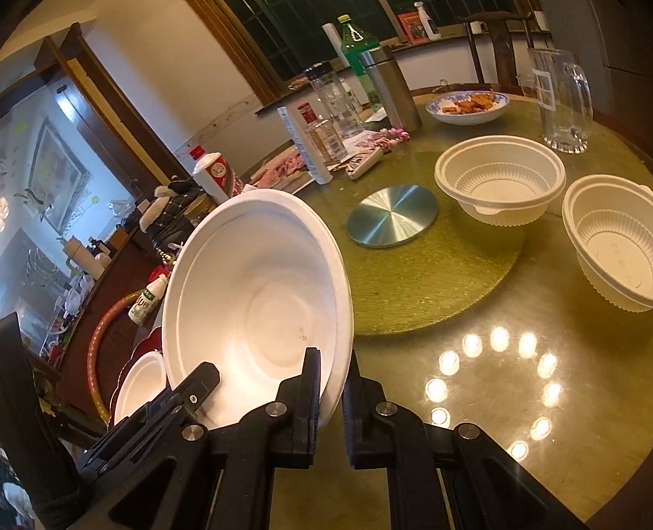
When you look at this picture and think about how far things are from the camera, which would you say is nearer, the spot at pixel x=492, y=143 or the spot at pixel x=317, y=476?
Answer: the spot at pixel x=317, y=476
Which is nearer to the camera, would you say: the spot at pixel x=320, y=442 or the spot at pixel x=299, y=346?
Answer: the spot at pixel x=299, y=346
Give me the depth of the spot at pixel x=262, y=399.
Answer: 15.5 cm
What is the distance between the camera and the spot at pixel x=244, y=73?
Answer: 130.5 cm
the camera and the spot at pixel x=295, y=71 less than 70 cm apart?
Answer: no
